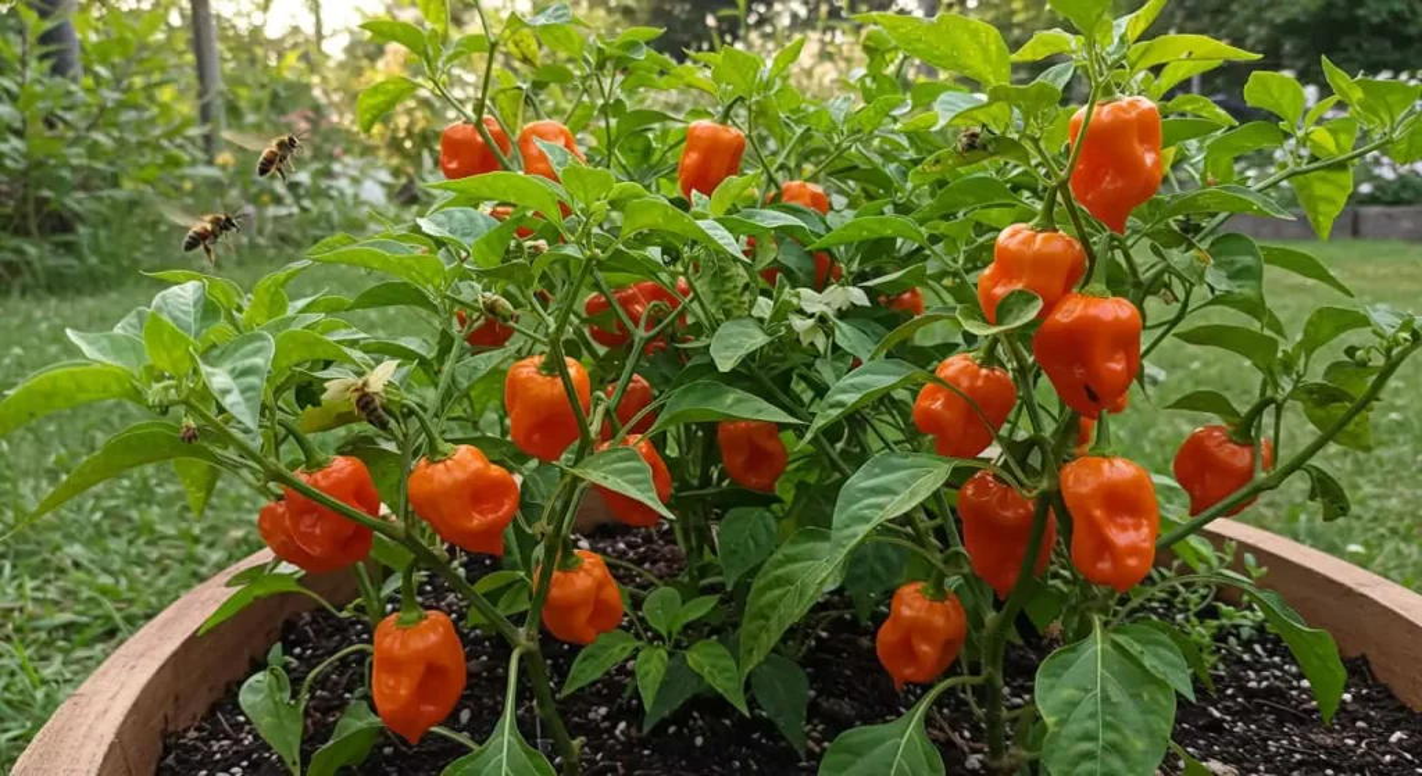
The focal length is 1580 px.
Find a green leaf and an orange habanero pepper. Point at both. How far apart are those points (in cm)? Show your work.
Green leaf: pixel (832, 550), depth ≈ 52.8 cm
Orange habanero pepper: pixel (1118, 160), depth ≈ 51.4 cm
Gap in the image plane ≈ 15.8 cm
Depth gap = 52.8 - 51.4 = 1.4 cm
Total distance = sqrt(gap in the image plane^2 + depth gap^2) = sqrt(15.8^2 + 1.4^2) = 15.9 cm
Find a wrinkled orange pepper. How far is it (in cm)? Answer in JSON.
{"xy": [1111, 519], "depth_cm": 53.7}
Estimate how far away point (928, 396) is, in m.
0.578
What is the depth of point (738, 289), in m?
0.648
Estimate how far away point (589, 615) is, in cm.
62.6
